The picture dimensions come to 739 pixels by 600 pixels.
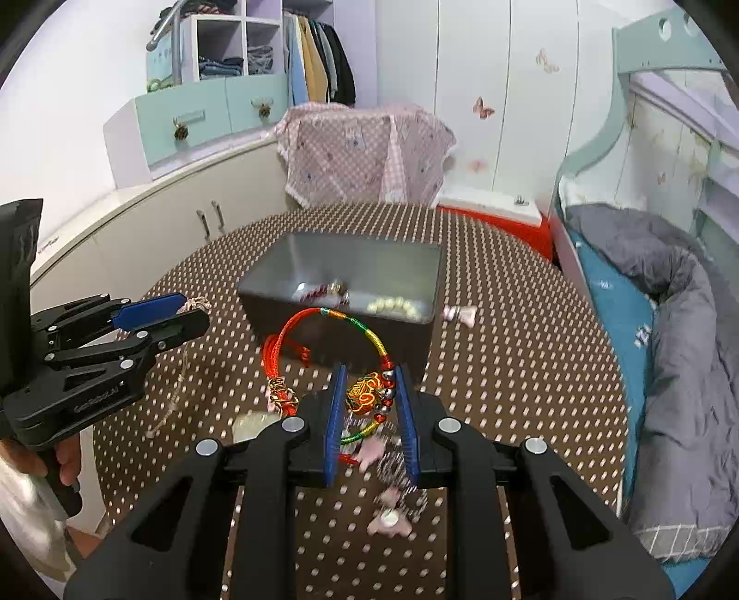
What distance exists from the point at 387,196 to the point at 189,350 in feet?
2.83

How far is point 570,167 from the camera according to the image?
45.73 inches

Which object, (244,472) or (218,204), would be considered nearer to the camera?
(244,472)

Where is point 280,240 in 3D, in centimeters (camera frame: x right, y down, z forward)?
(-7.9, -5.4, 24.4)

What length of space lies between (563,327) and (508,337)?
2.83 inches

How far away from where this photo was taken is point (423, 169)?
3.975 feet

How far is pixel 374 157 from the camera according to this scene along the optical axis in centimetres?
93.1

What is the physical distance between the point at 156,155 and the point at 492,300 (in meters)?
0.94

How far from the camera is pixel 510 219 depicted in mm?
1249

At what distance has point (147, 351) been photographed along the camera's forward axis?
11.1 centimetres

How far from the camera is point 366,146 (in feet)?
3.01

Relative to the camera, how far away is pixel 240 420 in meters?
0.17

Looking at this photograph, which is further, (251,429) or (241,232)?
(241,232)

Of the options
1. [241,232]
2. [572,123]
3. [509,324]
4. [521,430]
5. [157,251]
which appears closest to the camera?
[521,430]

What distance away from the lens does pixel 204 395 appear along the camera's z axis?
19.6cm

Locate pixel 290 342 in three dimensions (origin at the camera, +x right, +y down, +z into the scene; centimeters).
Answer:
(-5.9, 3.1, 20.9)

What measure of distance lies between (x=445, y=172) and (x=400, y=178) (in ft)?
2.51
